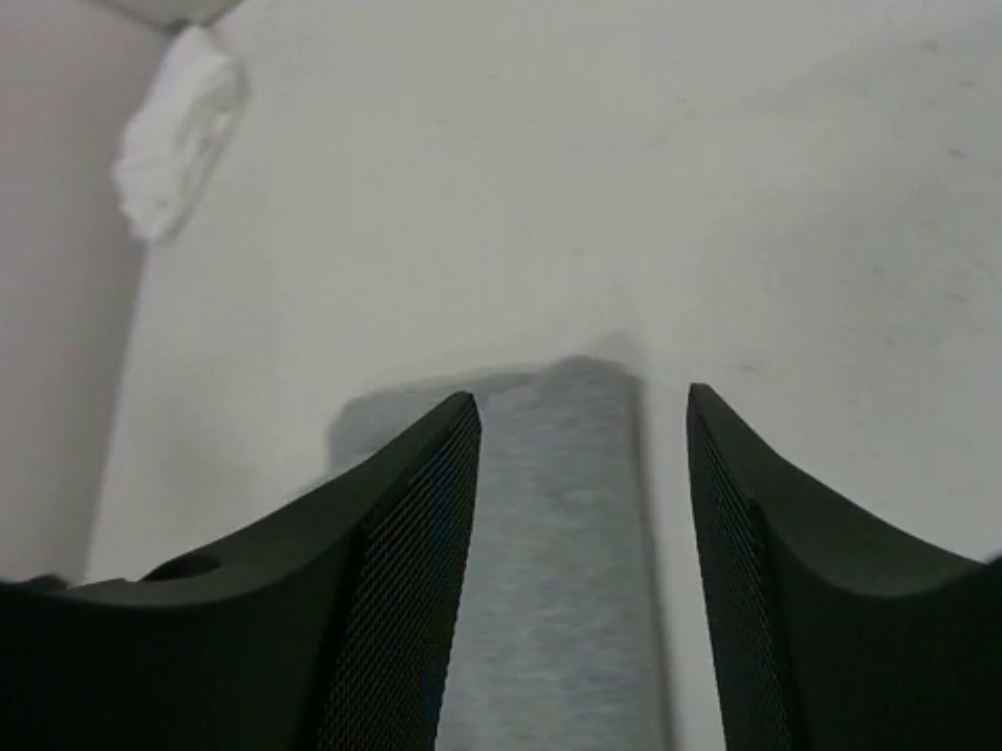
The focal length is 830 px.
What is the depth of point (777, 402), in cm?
27.8
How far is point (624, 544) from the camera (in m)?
0.30
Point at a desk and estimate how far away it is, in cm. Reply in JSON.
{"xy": [940, 105], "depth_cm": 26.3}
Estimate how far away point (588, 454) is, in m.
0.33
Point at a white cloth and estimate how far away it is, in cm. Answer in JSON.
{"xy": [176, 137], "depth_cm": 67.6}
